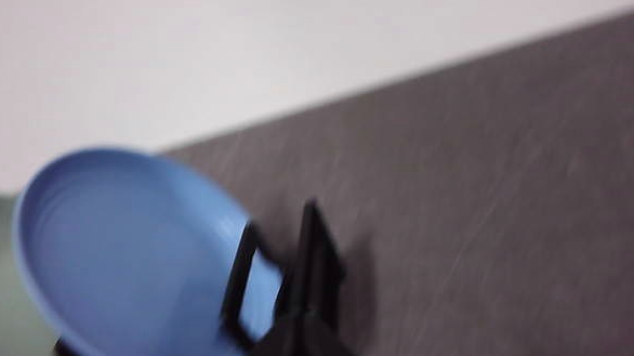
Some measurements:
Prompt: My fingers vs the blue plate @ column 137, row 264: how far apart, left to right? Use a full sentence.
Response: The lateral offset of the blue plate from the gripper fingertips is 11.5 cm to the left.

Prompt: Robot, how far forward along the tool axis is the blue plate from your fingertips? Use a full sentence.
Response: Measured along the approach axis, the fingertips are short of the blue plate by 21.2 cm.

